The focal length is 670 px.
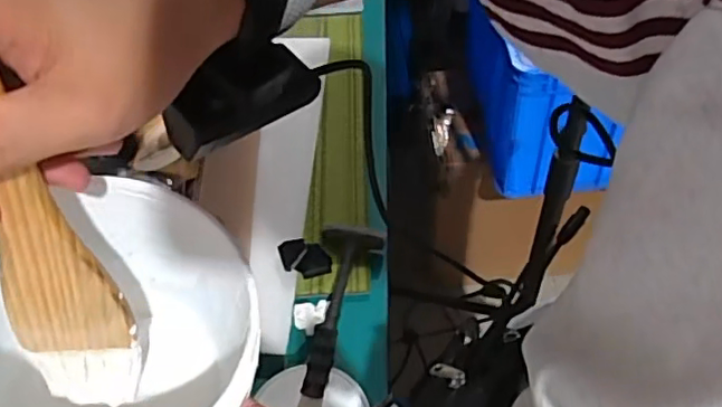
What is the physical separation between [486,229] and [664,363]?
1042 mm

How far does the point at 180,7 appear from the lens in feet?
0.769

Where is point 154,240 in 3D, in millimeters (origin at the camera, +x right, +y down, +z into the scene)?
(-97, 18, 314)

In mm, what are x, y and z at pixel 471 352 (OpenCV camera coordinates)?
(80, 109, 487)

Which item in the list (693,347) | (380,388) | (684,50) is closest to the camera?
(684,50)

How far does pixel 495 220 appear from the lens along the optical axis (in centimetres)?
131.2

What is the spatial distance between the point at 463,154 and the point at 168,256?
0.954 meters

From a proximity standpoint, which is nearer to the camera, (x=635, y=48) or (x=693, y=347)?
(x=693, y=347)

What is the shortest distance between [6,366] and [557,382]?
0.271m

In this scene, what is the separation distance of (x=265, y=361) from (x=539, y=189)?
2.077 feet

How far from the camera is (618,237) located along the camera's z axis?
30.2 cm

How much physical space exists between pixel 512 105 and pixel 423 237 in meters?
0.493

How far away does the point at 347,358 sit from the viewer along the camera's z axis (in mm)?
714

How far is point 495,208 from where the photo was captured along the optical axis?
1.304 metres

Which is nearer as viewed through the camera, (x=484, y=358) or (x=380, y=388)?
(x=484, y=358)

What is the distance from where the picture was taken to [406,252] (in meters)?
1.466

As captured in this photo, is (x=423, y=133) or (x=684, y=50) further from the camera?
(x=423, y=133)

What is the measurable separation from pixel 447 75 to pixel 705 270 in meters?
1.170

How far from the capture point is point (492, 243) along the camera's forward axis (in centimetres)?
133.2

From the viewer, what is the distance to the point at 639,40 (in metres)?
0.313

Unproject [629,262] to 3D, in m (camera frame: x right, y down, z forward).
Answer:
(0.119, 0.026, 0.297)

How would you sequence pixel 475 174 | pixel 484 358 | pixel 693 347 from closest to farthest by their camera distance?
pixel 693 347, pixel 484 358, pixel 475 174

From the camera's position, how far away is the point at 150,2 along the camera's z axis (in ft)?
0.735
